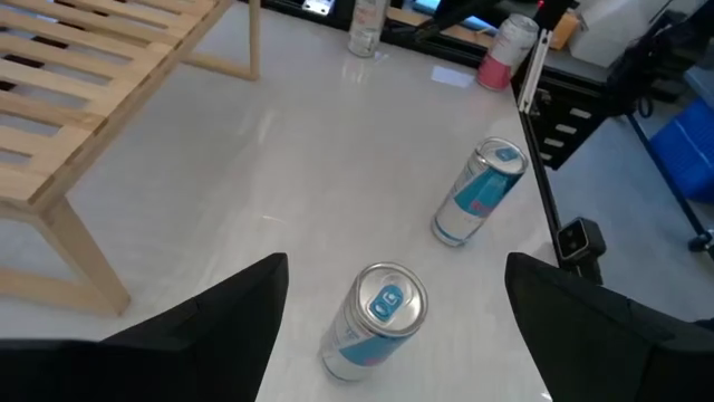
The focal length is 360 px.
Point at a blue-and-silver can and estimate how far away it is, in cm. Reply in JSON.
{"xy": [497, 165], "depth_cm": 34.2}
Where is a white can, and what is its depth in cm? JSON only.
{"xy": [370, 22], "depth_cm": 61.5}
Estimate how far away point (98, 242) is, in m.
0.34
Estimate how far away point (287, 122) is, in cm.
50.9
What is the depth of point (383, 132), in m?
0.54
